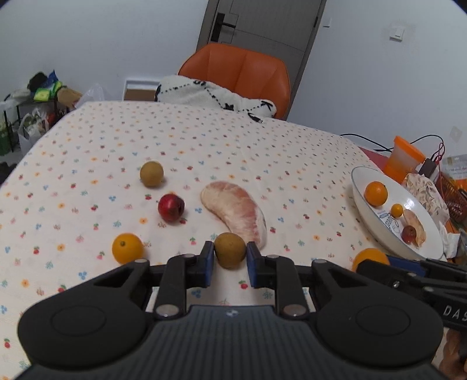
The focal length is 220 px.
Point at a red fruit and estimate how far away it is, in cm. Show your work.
Location: (171, 207)
Edge pixels: (162, 219), (178, 196)
Apparent size = sqrt((178 - 162)^2 + (219 - 196)^2) = 28 px
Real size: about 2.4 cm
Depth = focal length * real size / apparent size = 220 * 2.4 / 28 = 18.9 cm
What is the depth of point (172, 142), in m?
0.30
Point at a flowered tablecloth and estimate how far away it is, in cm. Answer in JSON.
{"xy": [263, 152], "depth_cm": 34.5}
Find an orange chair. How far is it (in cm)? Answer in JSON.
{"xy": [248, 73], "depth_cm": 81.8}
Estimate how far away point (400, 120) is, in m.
0.76
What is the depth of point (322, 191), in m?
0.29
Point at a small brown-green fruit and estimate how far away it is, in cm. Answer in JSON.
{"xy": [230, 248], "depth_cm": 15.2}
